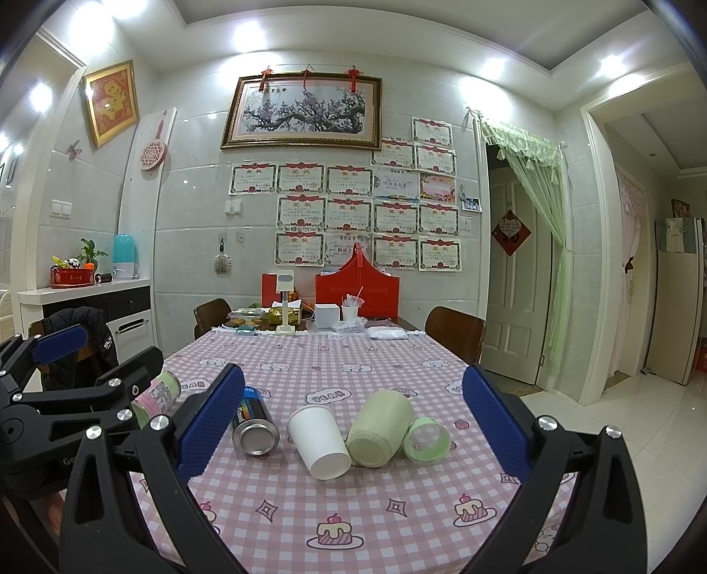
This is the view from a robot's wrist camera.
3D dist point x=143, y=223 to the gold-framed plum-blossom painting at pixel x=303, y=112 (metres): 1.22
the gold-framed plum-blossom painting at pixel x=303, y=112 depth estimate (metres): 1.39
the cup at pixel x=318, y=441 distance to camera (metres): 0.29
